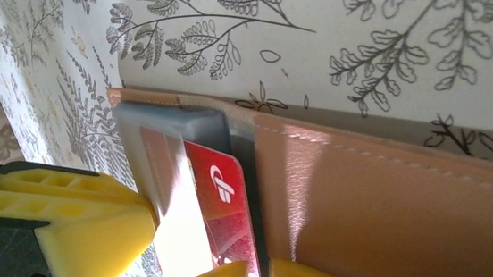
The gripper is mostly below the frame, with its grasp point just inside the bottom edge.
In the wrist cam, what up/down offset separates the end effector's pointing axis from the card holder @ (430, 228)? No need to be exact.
Up by 32 mm
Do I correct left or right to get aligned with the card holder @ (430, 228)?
Right
